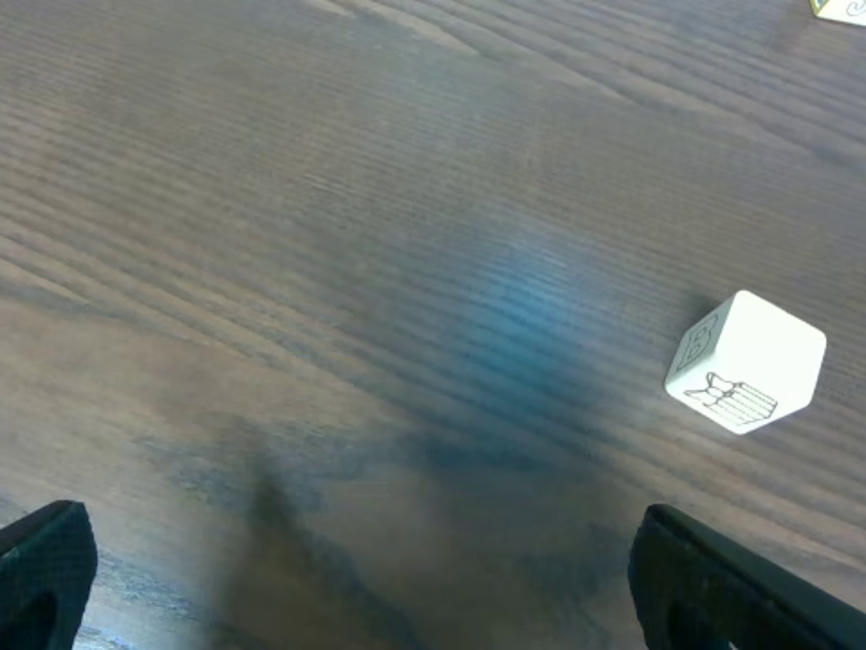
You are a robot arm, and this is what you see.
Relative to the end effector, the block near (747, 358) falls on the right.
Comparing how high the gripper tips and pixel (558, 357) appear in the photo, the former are lower.
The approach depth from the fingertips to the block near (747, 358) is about 85mm.
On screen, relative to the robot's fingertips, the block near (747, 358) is higher.
